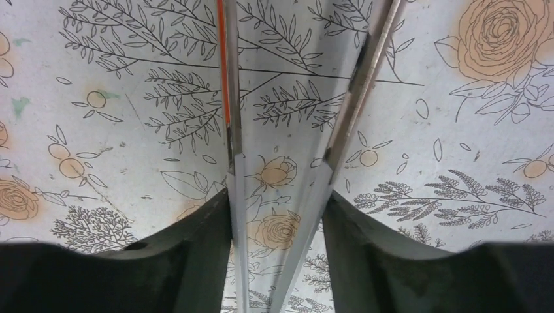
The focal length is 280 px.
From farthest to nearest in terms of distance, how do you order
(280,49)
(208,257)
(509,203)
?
(509,203) > (280,49) > (208,257)

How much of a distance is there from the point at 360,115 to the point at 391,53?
0.096 ft

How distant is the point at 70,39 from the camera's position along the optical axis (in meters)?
0.117

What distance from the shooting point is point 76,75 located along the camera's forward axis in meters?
0.123

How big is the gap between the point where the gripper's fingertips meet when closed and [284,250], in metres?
0.041

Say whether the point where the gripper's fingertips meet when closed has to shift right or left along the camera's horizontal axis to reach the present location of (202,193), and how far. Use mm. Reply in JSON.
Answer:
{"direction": "left", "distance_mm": 40}

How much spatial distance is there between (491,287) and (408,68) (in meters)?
0.111

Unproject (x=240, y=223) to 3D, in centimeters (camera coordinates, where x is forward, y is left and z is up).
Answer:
(15.9, 2.2, -3.6)

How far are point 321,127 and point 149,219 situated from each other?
107mm

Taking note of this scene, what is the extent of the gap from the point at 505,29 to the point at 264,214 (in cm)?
14.0

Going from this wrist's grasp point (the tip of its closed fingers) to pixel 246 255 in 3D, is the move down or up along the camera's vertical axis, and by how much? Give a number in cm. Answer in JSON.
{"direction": "down", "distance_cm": 4.0}

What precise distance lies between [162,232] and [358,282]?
0.061m

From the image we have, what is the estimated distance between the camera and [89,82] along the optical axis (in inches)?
4.90

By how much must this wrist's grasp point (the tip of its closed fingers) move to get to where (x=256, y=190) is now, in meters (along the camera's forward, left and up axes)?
(0.001, 0.012, 0.002)

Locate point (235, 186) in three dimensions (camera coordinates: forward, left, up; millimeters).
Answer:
(148, 23, -14)

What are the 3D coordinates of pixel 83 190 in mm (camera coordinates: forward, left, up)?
(149, 104, -16)

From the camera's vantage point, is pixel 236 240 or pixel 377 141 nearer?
pixel 377 141

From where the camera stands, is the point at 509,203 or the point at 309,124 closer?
the point at 309,124

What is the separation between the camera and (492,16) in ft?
0.378

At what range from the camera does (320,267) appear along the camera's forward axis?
6.92 inches

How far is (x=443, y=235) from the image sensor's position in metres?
0.166

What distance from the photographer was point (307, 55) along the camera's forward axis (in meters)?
0.121

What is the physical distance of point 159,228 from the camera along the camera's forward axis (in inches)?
6.32

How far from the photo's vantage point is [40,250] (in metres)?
0.034

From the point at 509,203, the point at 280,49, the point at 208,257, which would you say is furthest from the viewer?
the point at 509,203

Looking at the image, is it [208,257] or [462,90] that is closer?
[208,257]

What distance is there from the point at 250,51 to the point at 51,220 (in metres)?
0.146
